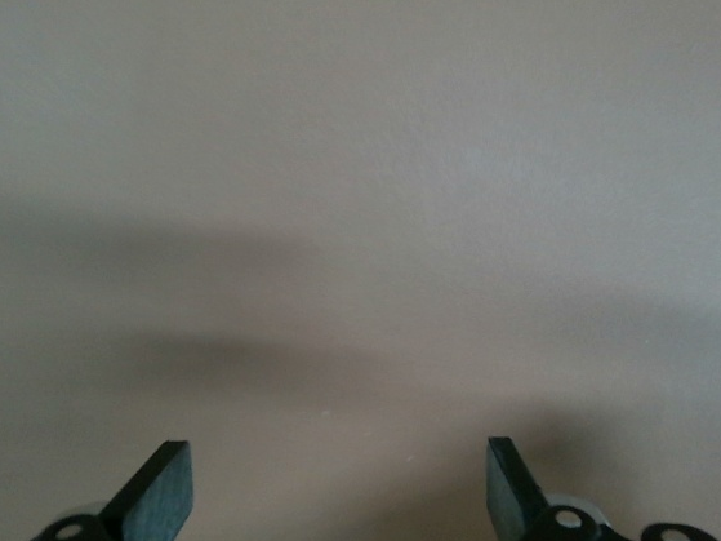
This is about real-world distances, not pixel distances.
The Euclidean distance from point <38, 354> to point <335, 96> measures 23 centimeters.
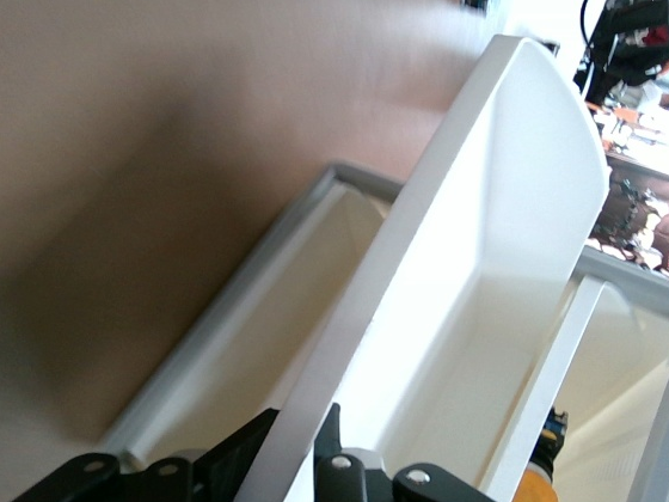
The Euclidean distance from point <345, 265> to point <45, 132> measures 22 centimeters.
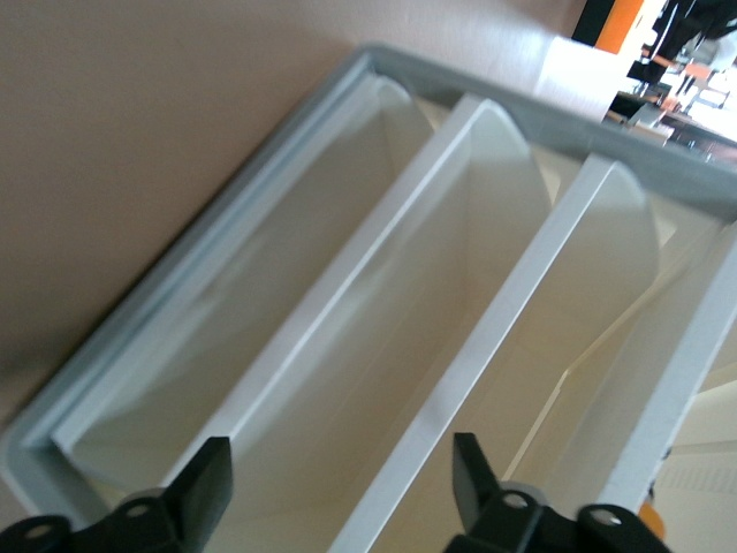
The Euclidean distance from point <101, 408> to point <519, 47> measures 48 centimeters.
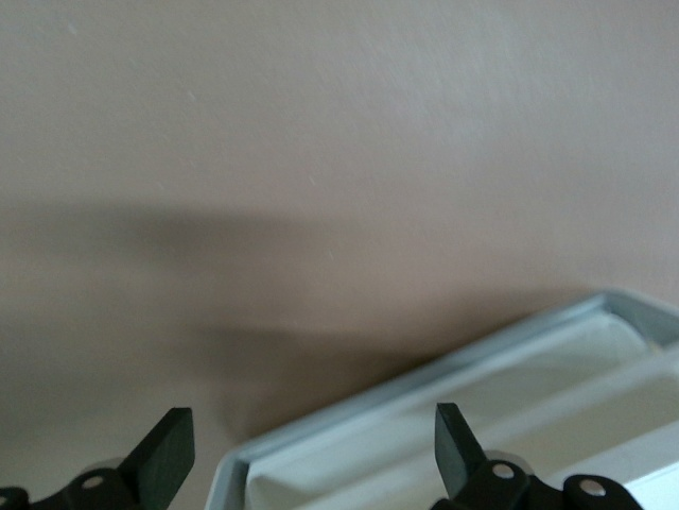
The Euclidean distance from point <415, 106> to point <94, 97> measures 18 centimeters.
